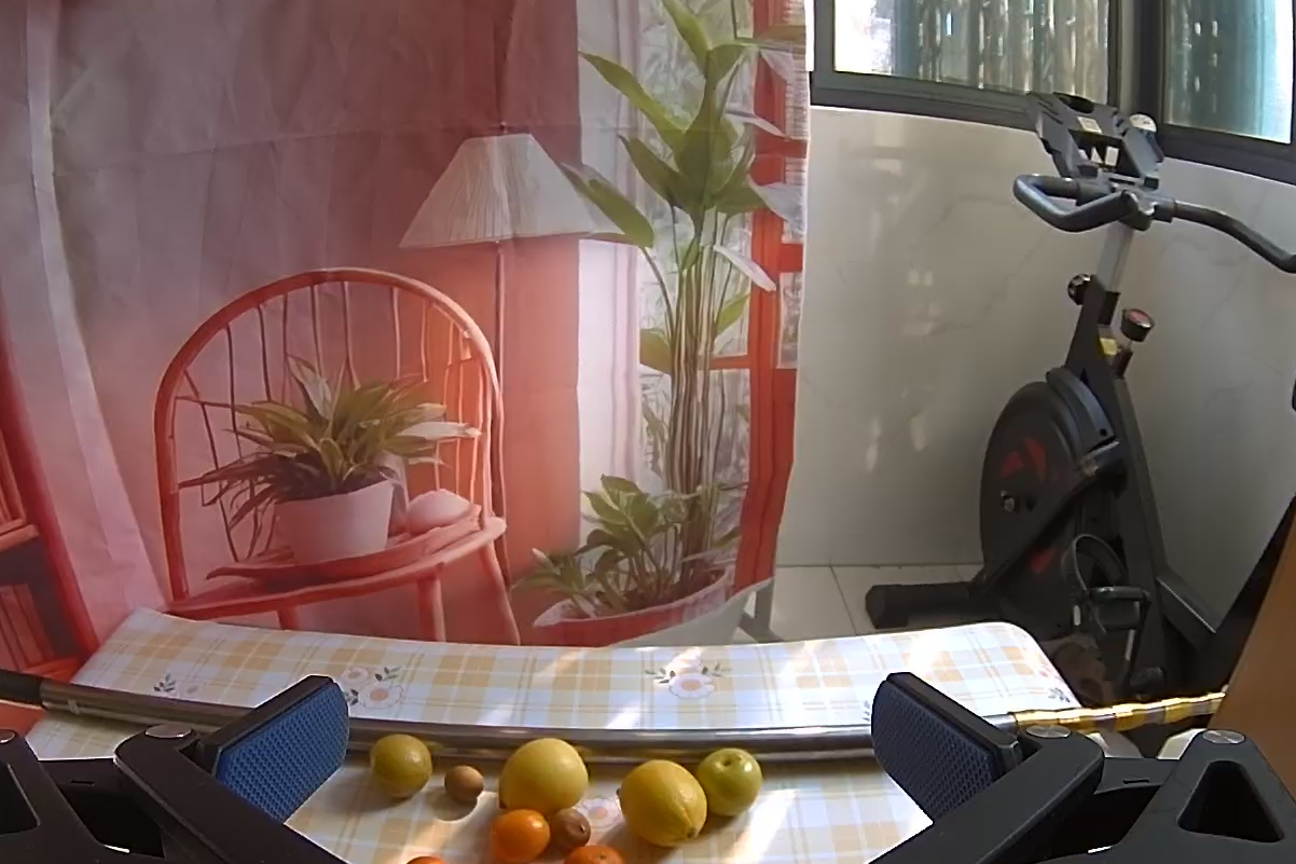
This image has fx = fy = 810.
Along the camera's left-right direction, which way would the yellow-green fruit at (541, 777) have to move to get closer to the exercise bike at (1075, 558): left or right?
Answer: Right.
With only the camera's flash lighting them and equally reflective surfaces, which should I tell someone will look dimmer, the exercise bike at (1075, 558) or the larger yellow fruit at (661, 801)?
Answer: The exercise bike.
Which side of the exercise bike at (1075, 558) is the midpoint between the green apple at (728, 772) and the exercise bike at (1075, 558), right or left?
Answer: Left.
